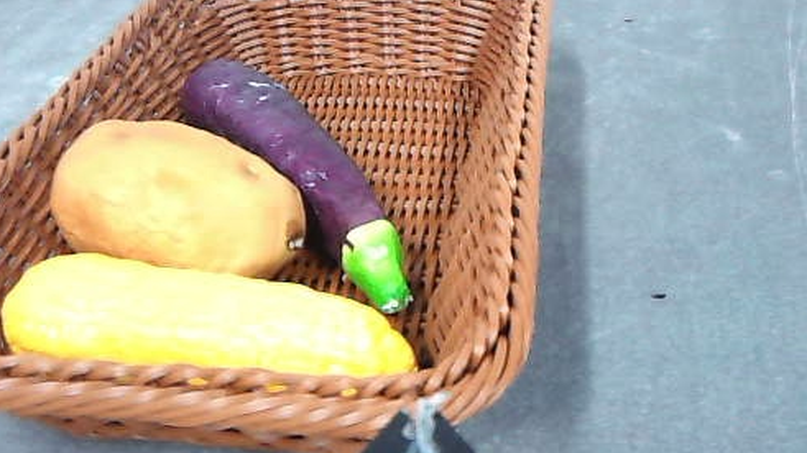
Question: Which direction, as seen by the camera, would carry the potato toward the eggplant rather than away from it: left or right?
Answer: right

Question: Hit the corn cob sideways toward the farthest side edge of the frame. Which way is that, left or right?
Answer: right

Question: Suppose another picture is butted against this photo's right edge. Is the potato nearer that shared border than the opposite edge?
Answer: no

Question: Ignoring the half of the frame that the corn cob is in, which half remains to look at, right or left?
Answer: right

